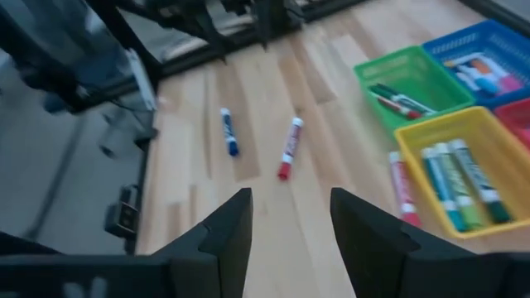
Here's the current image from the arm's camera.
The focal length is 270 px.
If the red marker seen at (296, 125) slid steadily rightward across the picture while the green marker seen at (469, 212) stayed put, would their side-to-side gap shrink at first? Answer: Yes.
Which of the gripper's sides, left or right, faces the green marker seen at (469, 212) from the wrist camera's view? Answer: Right.
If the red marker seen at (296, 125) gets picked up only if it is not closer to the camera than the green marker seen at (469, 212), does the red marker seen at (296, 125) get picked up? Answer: Yes.
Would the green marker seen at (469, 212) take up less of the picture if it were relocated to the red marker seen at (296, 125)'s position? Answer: Yes.
